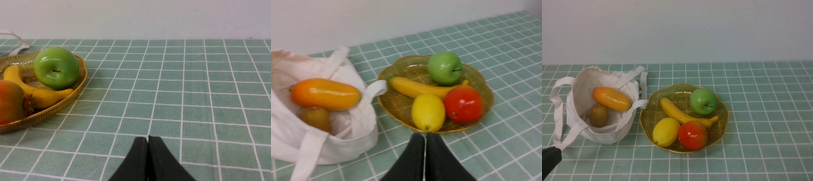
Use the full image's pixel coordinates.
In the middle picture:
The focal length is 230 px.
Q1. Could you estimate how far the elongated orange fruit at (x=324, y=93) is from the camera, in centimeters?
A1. 39.0 cm.

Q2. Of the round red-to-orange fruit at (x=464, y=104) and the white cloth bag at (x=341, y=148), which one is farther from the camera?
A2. The round red-to-orange fruit.

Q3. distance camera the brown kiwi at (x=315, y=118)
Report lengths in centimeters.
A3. 37.5 cm.

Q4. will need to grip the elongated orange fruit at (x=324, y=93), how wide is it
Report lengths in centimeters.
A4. 5.0 cm.

